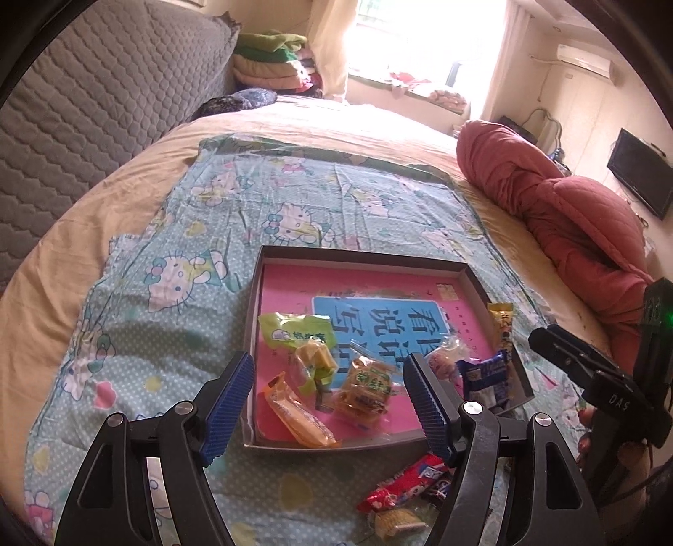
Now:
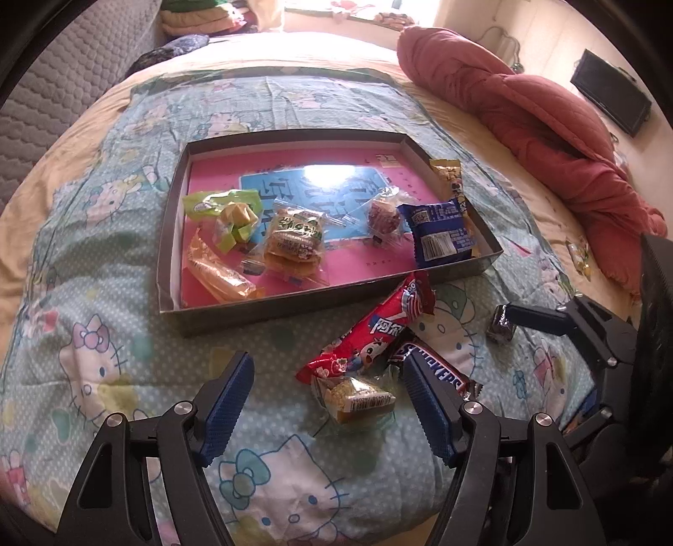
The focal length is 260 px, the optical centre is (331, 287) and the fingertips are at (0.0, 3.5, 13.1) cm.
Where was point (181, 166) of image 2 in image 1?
[256, 274]
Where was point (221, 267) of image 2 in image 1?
[301, 410]
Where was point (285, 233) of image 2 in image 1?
[362, 388]
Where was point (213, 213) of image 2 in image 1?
[292, 345]
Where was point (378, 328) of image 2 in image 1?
[425, 474]
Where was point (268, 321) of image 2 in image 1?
[333, 455]
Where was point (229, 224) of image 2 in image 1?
[310, 366]
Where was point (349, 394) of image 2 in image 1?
[396, 523]
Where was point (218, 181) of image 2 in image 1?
[291, 298]
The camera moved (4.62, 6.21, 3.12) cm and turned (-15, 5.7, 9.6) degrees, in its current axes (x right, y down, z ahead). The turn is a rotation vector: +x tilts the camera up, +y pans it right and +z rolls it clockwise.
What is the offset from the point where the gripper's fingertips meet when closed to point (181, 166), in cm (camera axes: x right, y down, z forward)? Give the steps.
In image 1: (256, 274)
Lens distortion: too large to triangulate
Depth by eye ≈ 22.0 cm
Right of the camera ≈ -15.8 cm
Down from the camera ≈ -12.8 cm
Offset = (right, down, depth) − fingertips = (-15.8, -12.8, 22.0) − (0.0, 3.5, 13.1) = (-15.8, -16.3, 8.9) cm
Between the fingers? no
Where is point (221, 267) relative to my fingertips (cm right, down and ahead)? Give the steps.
In image 1: (301, 410)
Lens distortion: too large to triangulate
Depth by eye ≈ 16.5 cm
Right of the camera ≈ -7.4 cm
Down from the camera ≈ -1.4 cm
Offset = (right, down, depth) − fingertips = (-7.4, -1.4, 16.5) − (0.0, 3.5, 13.1) = (-7.4, -4.9, 3.4) cm
Between the fingers? no
